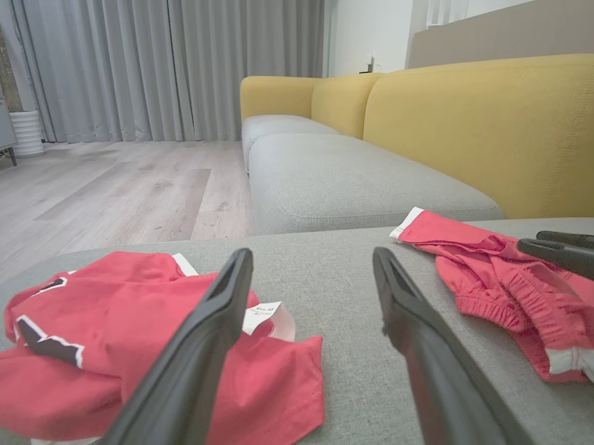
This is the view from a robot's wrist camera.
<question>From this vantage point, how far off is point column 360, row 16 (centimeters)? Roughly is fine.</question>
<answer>About 230 cm.</answer>
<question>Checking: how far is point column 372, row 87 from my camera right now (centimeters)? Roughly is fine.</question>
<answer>It's roughly 155 cm from the lens.</answer>
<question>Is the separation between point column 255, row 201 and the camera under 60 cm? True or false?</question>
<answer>False</answer>
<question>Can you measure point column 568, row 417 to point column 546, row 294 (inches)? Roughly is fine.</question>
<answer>3 in or so.</answer>
